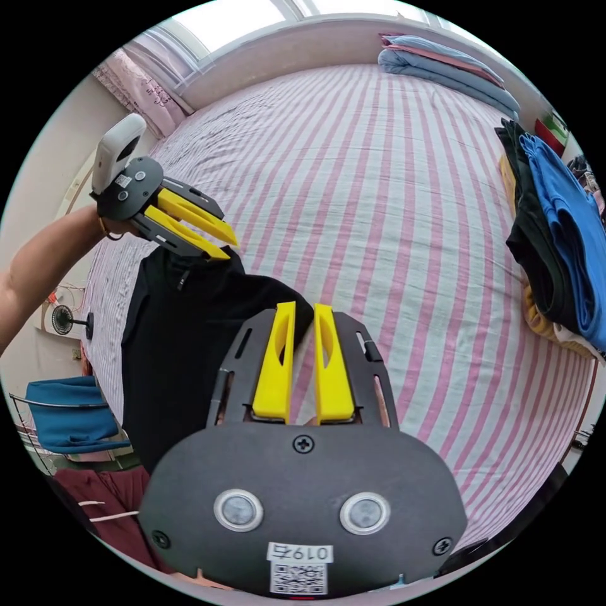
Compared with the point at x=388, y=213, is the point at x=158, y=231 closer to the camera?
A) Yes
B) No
A

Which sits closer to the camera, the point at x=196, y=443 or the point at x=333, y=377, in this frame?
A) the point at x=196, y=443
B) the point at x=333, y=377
A

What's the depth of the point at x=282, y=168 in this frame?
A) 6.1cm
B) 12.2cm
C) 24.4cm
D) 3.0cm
C

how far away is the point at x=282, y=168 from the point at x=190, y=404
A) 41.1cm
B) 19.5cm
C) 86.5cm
A

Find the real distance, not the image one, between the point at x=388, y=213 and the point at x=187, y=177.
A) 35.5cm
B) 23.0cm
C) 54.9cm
C

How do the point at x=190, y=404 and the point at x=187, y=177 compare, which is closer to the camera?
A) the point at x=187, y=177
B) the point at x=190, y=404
B

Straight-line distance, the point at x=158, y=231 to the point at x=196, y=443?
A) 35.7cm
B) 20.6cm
B

